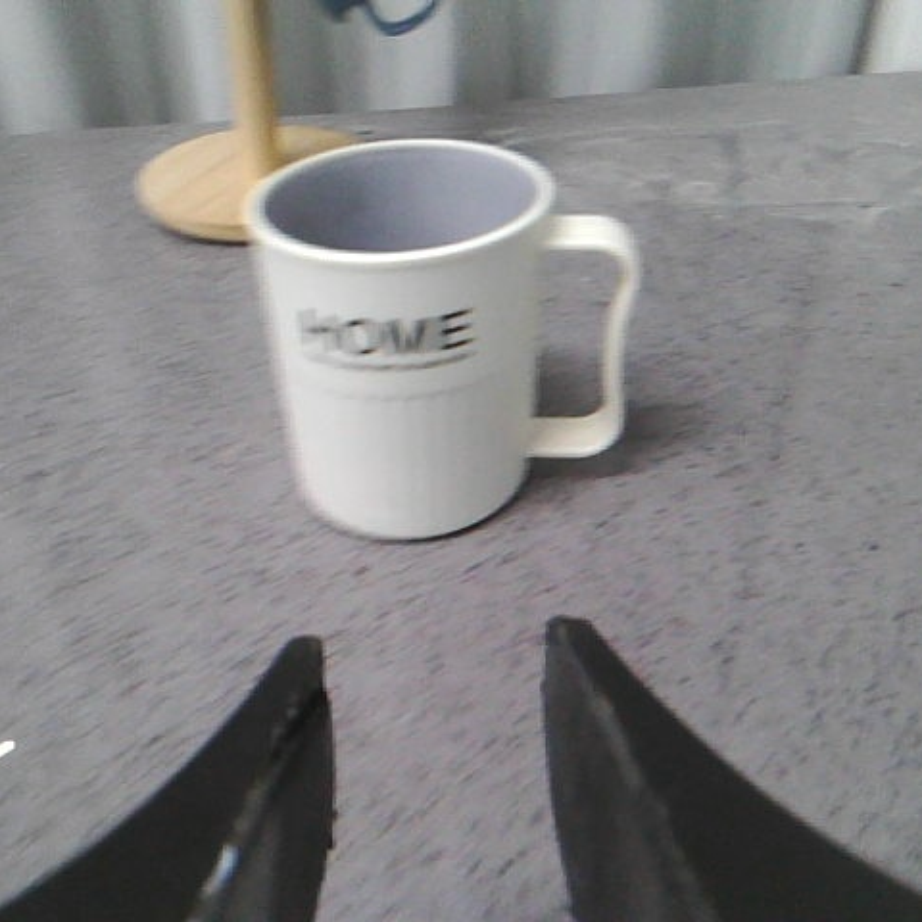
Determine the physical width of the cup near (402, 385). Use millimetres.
106 millimetres

